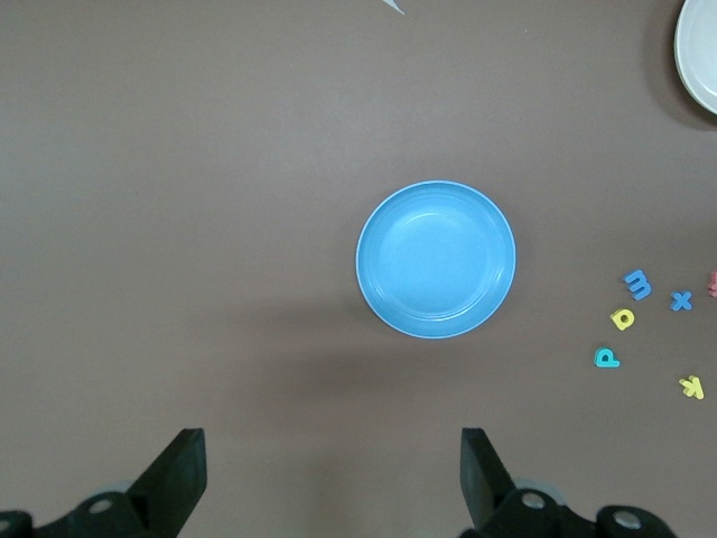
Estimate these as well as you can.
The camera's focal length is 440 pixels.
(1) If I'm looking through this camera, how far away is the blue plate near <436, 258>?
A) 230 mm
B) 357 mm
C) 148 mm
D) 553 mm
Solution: D) 553 mm
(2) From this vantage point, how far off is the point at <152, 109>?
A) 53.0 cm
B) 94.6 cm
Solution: A) 53.0 cm
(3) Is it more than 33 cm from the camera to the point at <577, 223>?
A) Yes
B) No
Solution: A) Yes
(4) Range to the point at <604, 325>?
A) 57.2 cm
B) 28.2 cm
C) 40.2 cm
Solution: A) 57.2 cm
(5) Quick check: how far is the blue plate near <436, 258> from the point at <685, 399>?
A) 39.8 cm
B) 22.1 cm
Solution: A) 39.8 cm
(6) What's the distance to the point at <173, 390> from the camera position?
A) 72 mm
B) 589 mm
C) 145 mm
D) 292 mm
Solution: B) 589 mm
